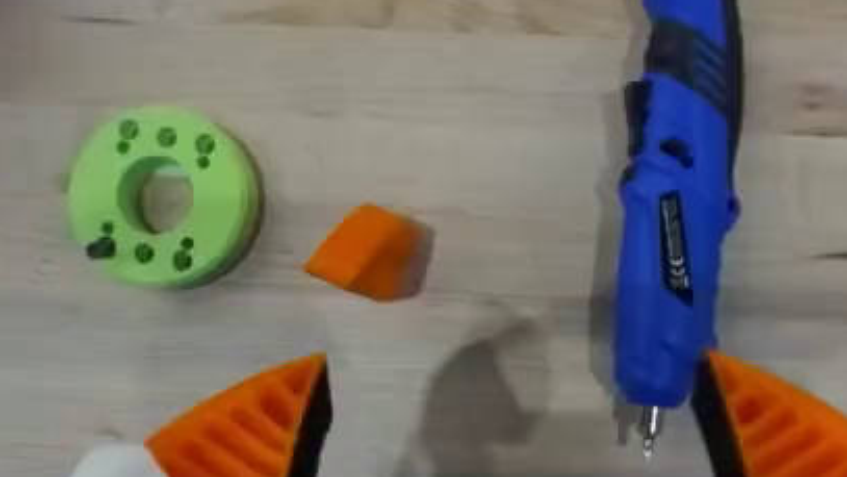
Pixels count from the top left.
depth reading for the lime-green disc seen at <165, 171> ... 385 millimetres
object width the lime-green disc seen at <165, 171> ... 93 millimetres
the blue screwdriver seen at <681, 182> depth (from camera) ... 337 millimetres
